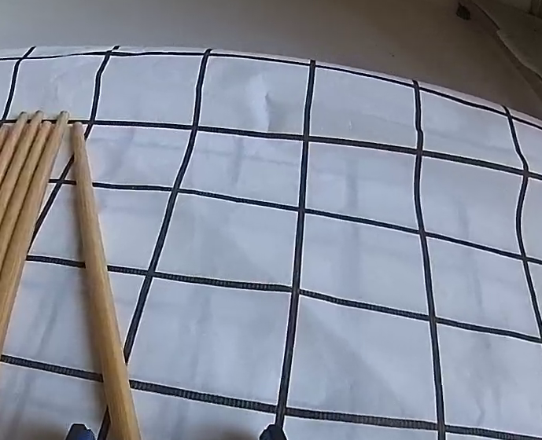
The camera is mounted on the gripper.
The depth of the spot at [230, 404] is 126 mm.
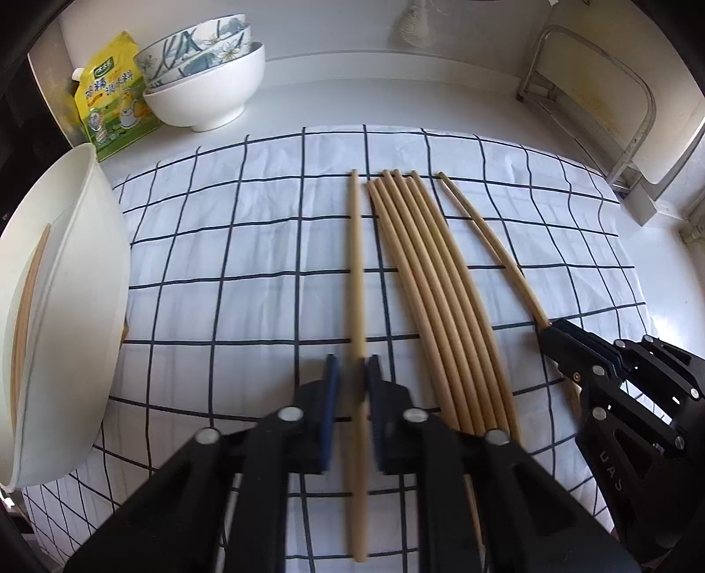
The depth of the spot at [554, 219] is 175 mm.
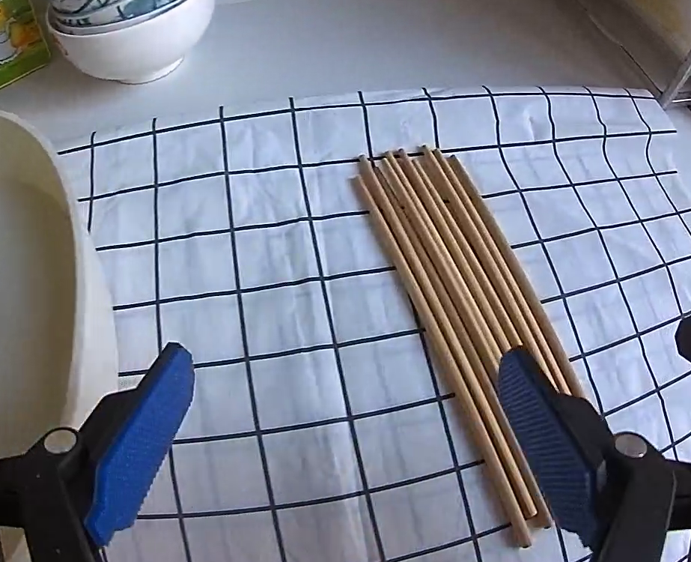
The depth of the spot at [302, 42] is 345 mm.
